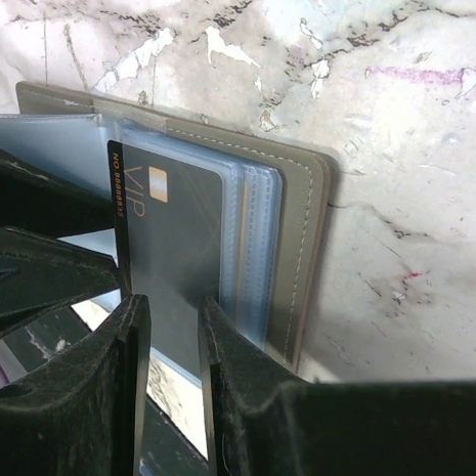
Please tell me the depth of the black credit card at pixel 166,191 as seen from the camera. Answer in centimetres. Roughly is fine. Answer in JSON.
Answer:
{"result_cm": 15}
